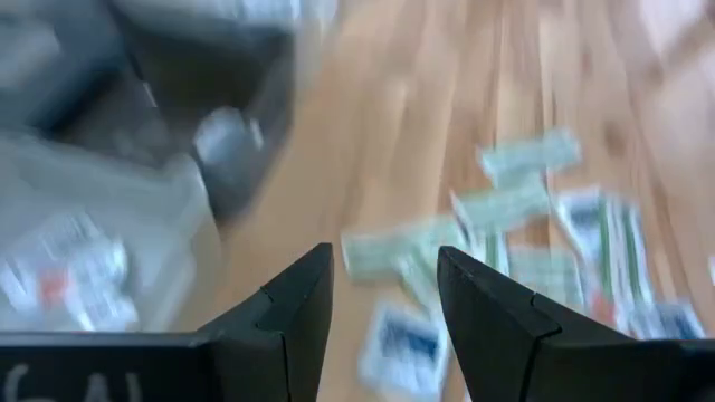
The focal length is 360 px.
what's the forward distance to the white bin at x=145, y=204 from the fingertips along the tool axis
125 mm
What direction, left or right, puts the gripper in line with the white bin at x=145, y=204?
left
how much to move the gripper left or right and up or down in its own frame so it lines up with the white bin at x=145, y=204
left 152 mm / down 26 mm
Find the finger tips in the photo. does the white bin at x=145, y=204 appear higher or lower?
higher
